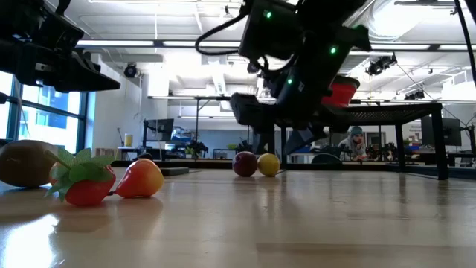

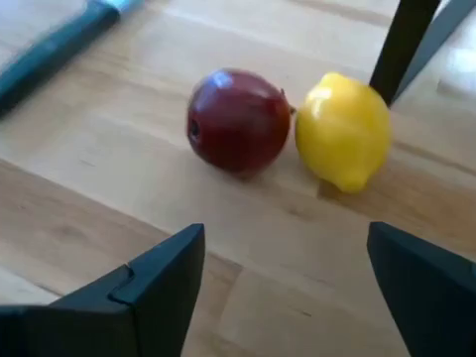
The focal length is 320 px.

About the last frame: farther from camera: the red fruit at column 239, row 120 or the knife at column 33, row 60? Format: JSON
{"value": "knife"}
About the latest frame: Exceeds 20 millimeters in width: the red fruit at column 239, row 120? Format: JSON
{"value": true}
